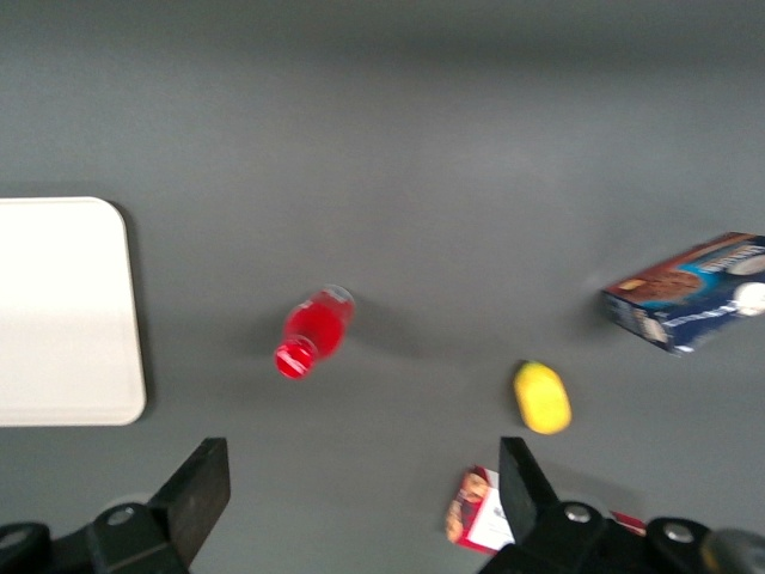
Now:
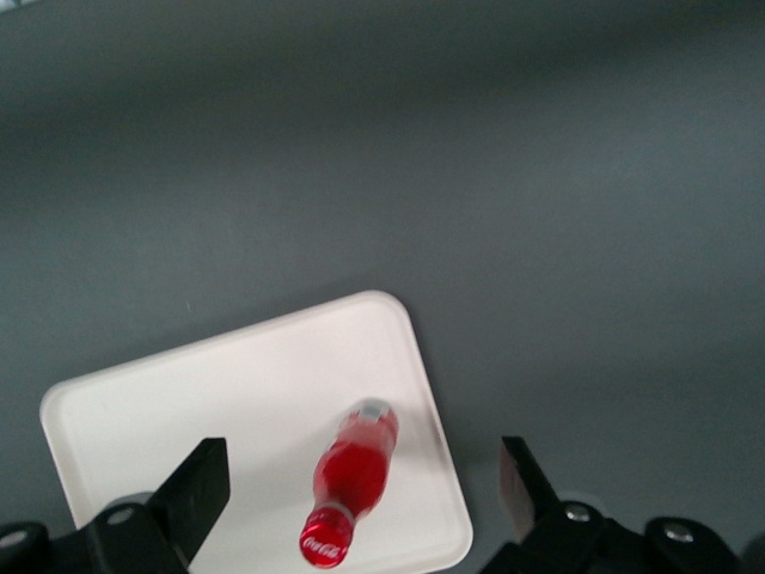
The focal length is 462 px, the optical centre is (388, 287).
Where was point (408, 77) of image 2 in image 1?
[164, 29]
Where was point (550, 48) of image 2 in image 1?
[283, 41]
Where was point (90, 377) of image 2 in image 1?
out of view
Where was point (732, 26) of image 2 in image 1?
[424, 70]
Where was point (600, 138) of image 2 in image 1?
[306, 128]
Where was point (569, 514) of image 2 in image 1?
on the gripper
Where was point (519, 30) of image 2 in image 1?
[262, 18]
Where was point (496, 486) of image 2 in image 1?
[173, 375]
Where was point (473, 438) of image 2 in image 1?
[162, 335]
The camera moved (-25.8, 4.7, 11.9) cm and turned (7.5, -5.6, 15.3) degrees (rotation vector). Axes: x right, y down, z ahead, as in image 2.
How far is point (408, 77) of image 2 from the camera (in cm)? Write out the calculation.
Same point in image 1: (164, 29)
Lens distortion: small
With the camera's turn undone = (164, 29) rotated by (-7.5, 5.6, -15.3) degrees = (181, 167)
Parallax in x = 181 - 408 = -227 px
Pixels from centre = 181 - 388 = -207 px
Depth = (focal length · move right - pixels from centre · move ahead) / parallax = (462 · (-25.8) - (-207) · 11.9) / (-227) = (-11919.6 - (-2463.3)) / (-227) = -9456.3 / (-227) = 41.7 cm
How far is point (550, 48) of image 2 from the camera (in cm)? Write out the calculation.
Same point in image 1: (283, 41)
Lens distortion: small
With the camera's turn undone = (283, 41) rotated by (-7.5, 5.6, -15.3) degrees = (285, 145)
Parallax in x = 285 - 550 = -265 px
Pixels from centre = 285 - 388 = -103 px
Depth = (focal length · move right - pixels from centre · move ahead) / parallax = (462 · (-25.8) - (-103) · 11.9) / (-265) = (-11919.6 - (-1225.7)) / (-265) = -10693.9 / (-265) = 40.4 cm
